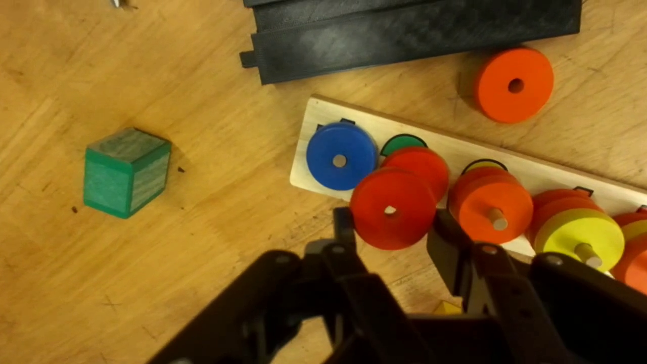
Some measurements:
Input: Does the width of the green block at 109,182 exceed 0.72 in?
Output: yes
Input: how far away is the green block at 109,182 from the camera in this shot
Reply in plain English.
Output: The range from the camera to the green block at 109,182 is 7.9 in.
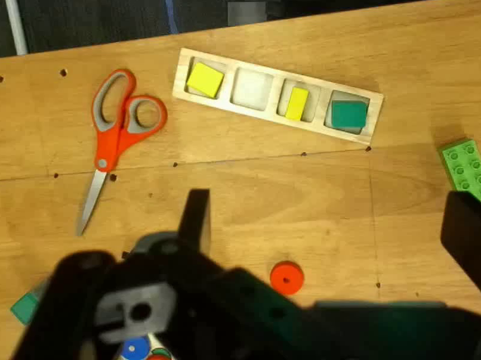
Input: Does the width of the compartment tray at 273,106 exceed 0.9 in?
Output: yes
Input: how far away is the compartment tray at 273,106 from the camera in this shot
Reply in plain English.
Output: The range from the camera to the compartment tray at 273,106 is 18.3 in.
